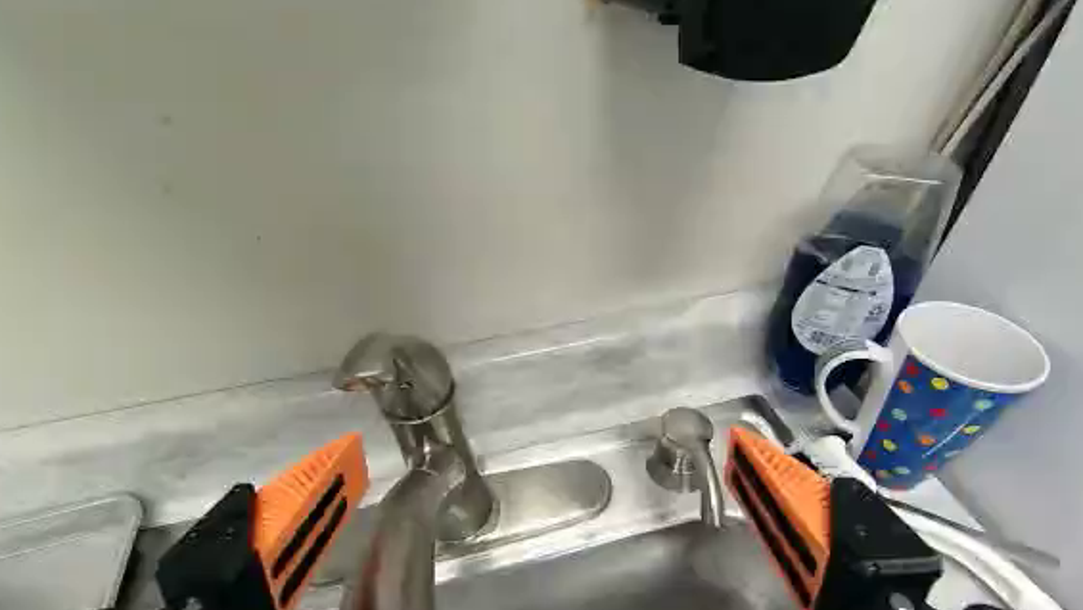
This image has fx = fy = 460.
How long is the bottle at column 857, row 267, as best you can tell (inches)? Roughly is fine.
I'd say 8 in.

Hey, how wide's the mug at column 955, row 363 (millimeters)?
Close to 94 mm.

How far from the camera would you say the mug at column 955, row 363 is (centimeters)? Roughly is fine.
It's 31 cm away.

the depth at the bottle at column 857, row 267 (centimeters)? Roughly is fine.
The depth is 34 cm.

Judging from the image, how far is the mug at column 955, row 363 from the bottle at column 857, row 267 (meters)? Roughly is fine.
Just about 0.09 m.

